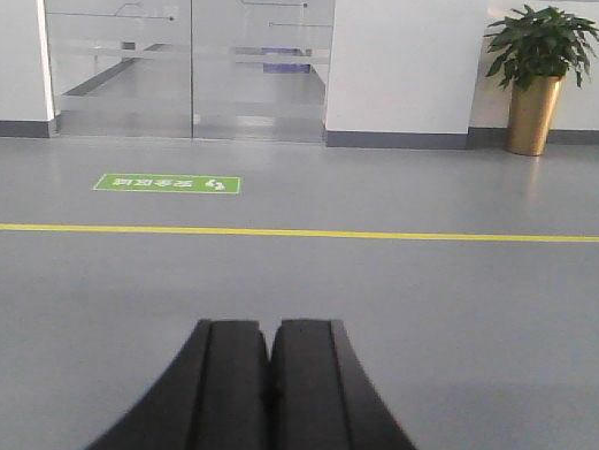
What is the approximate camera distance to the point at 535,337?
1.802 meters

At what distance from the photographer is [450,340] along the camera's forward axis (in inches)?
69.13

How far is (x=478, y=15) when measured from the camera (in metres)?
3.485

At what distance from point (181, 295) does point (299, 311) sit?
0.401m

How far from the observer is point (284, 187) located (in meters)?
2.912

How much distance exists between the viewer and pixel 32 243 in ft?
7.061

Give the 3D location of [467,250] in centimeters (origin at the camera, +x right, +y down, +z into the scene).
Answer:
(67.5, 10.0, 234.5)

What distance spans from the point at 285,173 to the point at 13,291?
164.9cm

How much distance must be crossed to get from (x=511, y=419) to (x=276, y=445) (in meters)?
1.516

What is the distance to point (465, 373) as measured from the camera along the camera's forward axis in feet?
5.287

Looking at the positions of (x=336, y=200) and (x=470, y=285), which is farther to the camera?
(x=336, y=200)

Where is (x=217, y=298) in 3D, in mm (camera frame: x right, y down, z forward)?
(-270, 245, 1874)

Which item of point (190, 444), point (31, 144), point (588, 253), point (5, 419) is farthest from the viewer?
point (31, 144)

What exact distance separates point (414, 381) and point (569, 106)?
310.1 centimetres

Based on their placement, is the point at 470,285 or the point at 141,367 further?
the point at 470,285

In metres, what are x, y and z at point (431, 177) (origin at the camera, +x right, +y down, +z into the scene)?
(0.734, -0.264, 3.191)

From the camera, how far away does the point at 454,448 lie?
1.357 metres

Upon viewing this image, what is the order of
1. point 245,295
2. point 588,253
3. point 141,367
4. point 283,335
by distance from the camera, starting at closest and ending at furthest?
point 283,335, point 141,367, point 245,295, point 588,253

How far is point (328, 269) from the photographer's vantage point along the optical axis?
2118mm

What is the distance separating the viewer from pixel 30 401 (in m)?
1.382

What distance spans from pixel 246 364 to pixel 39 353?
63.87 inches

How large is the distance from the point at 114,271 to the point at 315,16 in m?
2.170

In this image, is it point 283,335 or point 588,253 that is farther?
point 588,253
